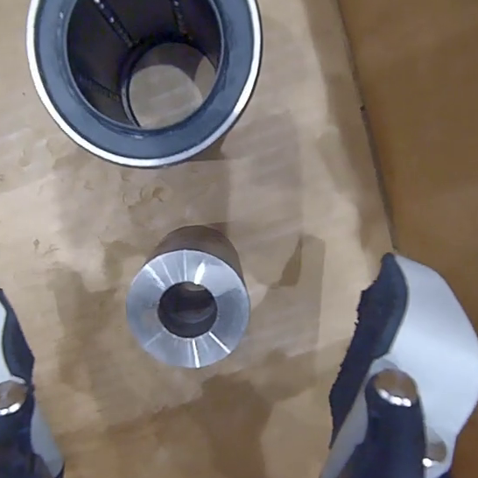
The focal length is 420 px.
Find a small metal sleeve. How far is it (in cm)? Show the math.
Location: (190, 308)
Opposite edges: (127, 316), (243, 283)
Size in pixels = sqrt((243 - 127)^2 + (316 - 283)^2) = 121 px
Physical size: about 3.7 cm
Depth = focal length * physical size / size in pixels = 420 * 3.7 / 121 = 12.8 cm
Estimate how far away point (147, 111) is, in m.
0.157
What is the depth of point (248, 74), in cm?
9.0
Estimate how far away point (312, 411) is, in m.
0.189
